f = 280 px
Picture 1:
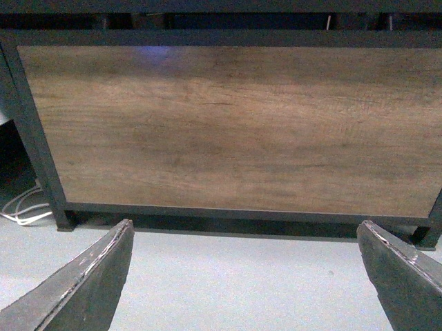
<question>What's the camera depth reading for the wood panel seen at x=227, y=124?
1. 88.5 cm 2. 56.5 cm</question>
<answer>2</answer>
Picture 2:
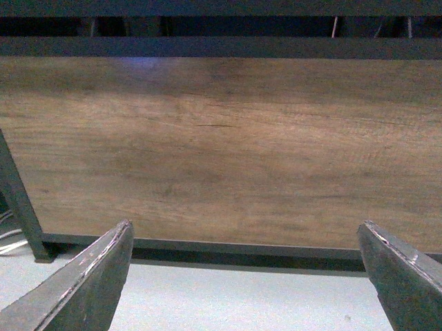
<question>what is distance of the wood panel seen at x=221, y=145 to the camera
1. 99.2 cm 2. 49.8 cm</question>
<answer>2</answer>
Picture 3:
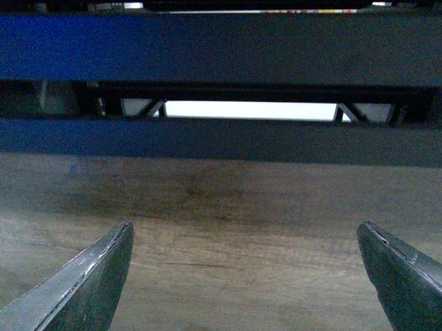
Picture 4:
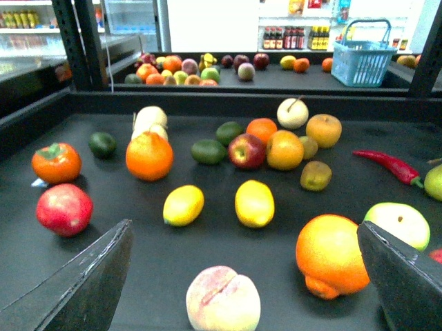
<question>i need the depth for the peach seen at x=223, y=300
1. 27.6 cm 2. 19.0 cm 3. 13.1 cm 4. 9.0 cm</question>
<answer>1</answer>
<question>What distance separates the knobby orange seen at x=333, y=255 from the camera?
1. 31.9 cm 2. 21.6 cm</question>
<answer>1</answer>
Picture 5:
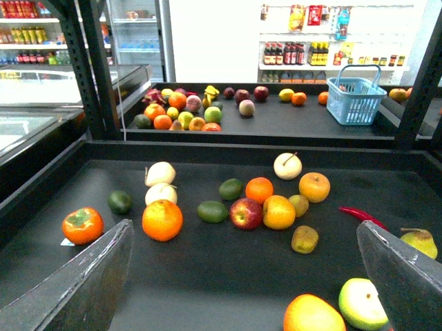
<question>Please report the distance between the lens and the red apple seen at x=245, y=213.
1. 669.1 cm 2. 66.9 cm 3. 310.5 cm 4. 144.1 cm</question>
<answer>2</answer>
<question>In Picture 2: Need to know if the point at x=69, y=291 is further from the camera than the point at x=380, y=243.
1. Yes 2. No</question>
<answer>2</answer>
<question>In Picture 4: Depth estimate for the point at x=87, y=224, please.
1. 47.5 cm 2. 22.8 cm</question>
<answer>1</answer>
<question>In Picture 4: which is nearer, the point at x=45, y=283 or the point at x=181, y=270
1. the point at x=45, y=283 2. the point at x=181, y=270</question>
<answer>1</answer>
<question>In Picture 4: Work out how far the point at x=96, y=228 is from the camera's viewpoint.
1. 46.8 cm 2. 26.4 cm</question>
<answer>1</answer>
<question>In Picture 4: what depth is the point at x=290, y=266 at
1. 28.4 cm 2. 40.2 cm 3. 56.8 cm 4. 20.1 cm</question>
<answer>2</answer>
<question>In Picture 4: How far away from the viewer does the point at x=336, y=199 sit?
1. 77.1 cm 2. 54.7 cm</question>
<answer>2</answer>
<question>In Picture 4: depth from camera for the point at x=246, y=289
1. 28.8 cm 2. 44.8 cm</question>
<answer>1</answer>
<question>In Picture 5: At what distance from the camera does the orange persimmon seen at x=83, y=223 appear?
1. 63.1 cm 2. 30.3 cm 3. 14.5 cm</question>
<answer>1</answer>
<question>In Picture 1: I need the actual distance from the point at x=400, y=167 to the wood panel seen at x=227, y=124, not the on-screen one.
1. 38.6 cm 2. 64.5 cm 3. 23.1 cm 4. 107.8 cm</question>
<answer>1</answer>
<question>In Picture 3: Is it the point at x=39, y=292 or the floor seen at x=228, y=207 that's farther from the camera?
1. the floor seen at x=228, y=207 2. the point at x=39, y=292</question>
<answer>1</answer>
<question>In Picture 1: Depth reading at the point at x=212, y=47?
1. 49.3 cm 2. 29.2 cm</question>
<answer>1</answer>
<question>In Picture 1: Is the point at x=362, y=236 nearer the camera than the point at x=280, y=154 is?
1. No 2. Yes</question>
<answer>2</answer>
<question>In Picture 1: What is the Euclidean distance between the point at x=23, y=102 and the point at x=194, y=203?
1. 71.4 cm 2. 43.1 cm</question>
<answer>2</answer>
